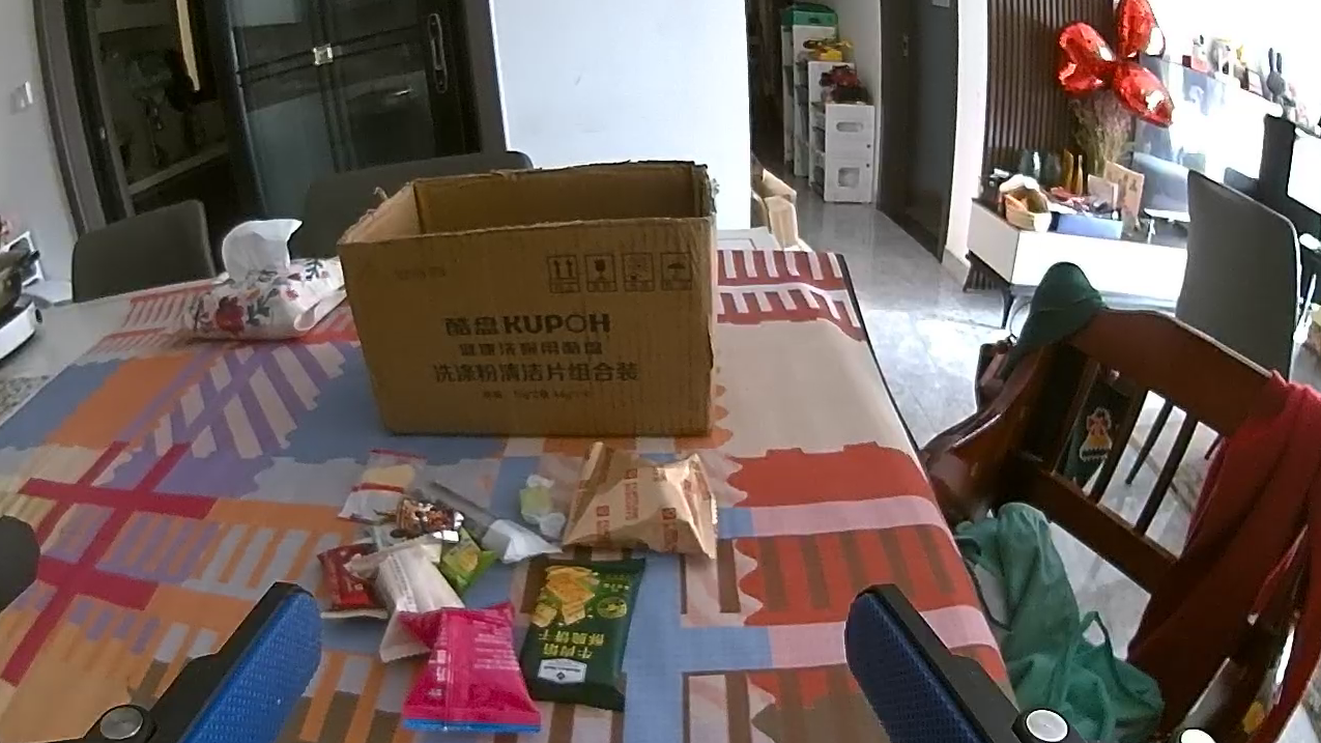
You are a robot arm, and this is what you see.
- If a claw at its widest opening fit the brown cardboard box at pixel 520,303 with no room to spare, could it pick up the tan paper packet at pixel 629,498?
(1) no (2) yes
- (2) yes
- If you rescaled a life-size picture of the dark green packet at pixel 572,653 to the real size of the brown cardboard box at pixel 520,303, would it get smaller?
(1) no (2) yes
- (1) no
